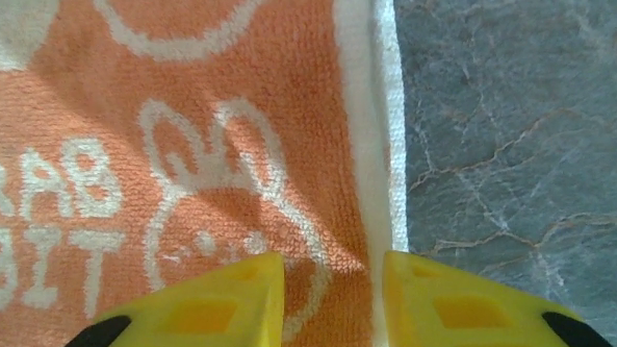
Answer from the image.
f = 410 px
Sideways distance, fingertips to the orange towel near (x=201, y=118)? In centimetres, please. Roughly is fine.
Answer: It's 3 centimetres to the left.
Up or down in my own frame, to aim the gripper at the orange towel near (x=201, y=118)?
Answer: It's up.
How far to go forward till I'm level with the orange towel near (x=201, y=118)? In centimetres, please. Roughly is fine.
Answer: The orange towel near (x=201, y=118): 2 centimetres.
